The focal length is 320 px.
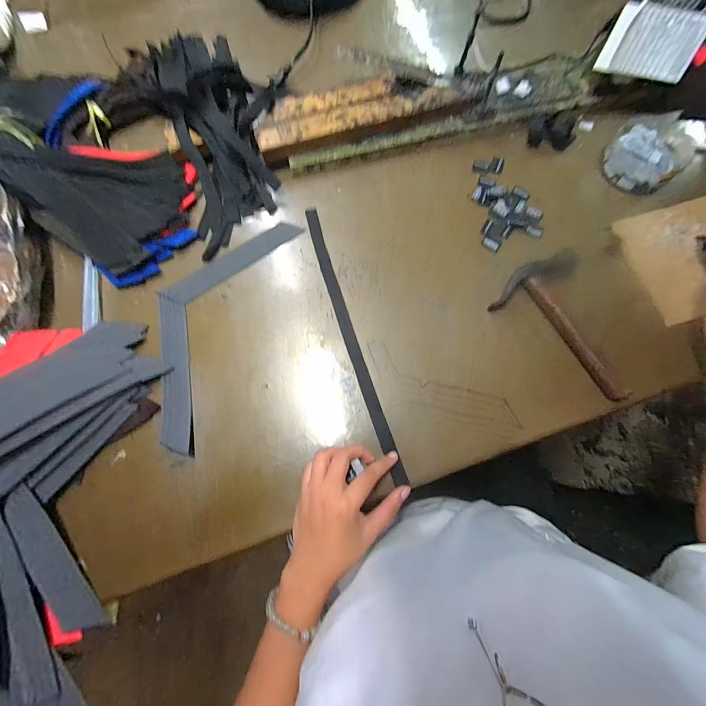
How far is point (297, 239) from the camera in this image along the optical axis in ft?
1.410

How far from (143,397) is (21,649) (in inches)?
9.20

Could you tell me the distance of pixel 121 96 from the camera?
0.453 meters

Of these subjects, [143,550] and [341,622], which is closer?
[341,622]

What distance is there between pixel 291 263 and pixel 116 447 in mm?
292

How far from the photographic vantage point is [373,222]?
43.8 centimetres

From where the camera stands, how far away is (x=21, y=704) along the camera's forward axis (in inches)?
11.01

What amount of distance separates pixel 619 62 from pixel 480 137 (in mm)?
183

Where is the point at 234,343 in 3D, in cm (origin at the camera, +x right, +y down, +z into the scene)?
(-14.5, -1.2, 39.1)

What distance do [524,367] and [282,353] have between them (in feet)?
0.964

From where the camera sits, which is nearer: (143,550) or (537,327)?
(143,550)

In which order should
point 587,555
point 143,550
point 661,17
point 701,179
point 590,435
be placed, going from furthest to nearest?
point 590,435 > point 701,179 > point 661,17 > point 143,550 > point 587,555

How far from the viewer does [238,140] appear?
409 millimetres

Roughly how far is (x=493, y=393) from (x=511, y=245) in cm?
20.4

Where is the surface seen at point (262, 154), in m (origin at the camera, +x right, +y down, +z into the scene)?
(-0.121, -0.265, 0.425)

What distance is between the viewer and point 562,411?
37.5 cm

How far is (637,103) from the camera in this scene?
0.505 m

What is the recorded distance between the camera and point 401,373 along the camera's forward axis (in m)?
0.386

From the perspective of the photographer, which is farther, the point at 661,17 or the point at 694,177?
the point at 694,177

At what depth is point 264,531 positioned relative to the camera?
350 millimetres

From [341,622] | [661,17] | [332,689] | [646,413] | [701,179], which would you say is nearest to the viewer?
[332,689]

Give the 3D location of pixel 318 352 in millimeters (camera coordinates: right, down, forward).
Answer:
(-42, -1, 390)

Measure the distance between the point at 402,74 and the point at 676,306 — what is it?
0.476 meters
